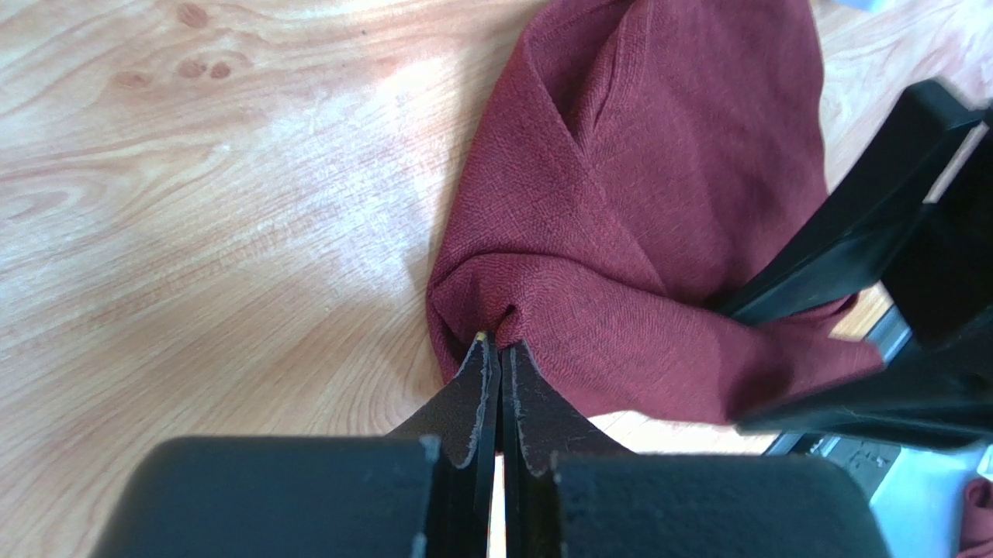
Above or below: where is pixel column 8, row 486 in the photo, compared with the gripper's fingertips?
below

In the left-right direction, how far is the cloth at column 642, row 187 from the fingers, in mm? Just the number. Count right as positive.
54

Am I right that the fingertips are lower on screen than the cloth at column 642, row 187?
yes

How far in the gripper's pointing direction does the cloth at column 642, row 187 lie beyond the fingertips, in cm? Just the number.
7.3

